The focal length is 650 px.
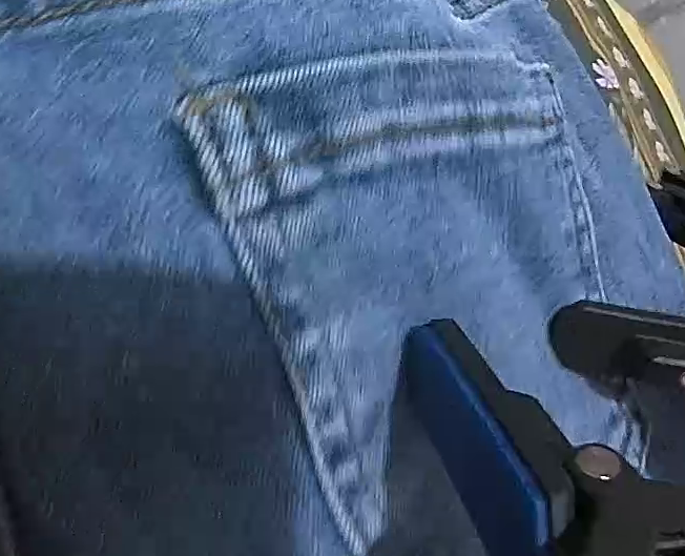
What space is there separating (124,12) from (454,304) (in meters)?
0.087

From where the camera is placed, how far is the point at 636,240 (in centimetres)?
18.4

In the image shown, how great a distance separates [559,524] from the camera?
0.260 feet

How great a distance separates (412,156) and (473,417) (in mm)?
53

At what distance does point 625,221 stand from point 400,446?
10.7cm

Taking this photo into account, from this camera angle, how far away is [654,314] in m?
0.156

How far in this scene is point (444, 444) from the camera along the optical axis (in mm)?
109

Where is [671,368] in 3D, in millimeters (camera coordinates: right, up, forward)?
(86, -26, 151)

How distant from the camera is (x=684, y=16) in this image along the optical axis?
859 millimetres

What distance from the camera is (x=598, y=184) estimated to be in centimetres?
17.7

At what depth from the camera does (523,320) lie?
15.2 centimetres

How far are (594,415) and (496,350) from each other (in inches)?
2.01

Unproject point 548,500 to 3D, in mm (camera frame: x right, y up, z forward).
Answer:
(29, -30, 80)

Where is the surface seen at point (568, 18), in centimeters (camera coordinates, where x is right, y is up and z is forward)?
(12.3, 12.4, 29.9)

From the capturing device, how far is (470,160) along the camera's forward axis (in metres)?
0.138

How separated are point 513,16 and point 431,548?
0.485ft

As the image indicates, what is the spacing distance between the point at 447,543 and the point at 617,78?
0.276 meters

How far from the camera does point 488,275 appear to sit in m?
0.143
